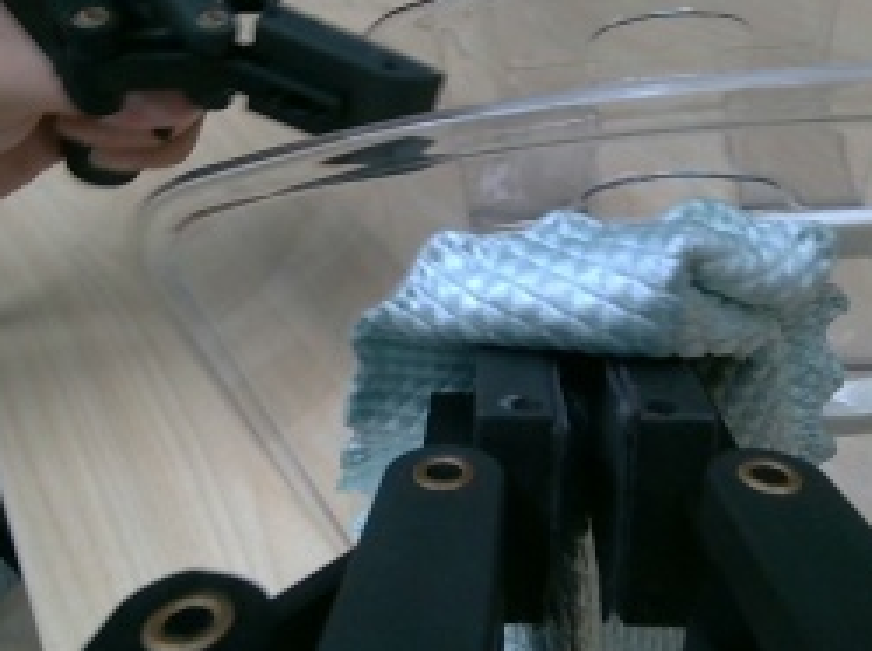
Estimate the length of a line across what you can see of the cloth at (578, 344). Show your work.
Actual size ≈ 6.6 cm
Endpoints: (357, 360), (829, 327)
Apparent size = √((829 − 357)² + (360 − 327)²) = 473 px
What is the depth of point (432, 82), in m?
0.163
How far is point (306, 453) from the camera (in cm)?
23.7
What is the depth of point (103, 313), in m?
0.299
